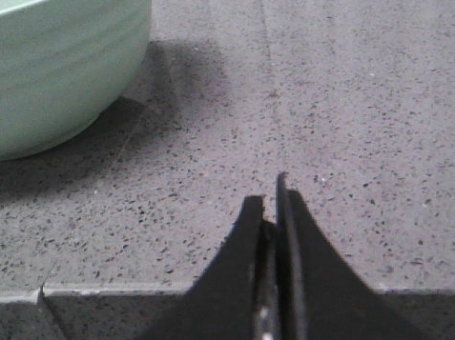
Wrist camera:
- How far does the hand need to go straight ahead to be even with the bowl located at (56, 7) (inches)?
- Approximately 4.2 inches
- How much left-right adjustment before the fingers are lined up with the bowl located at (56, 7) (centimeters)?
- Left 9.4 centimeters
